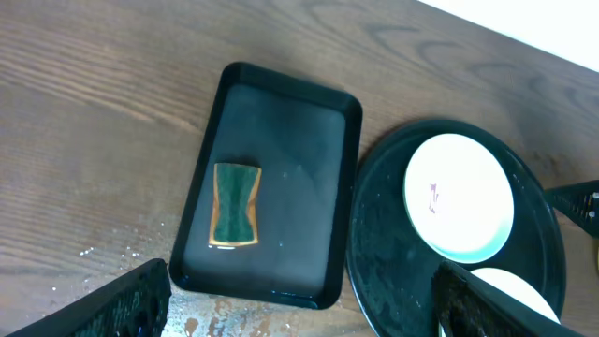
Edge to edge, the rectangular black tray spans 19.9 cm.
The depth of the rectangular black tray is 40.8 cm.
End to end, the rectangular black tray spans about 28.7 cm.
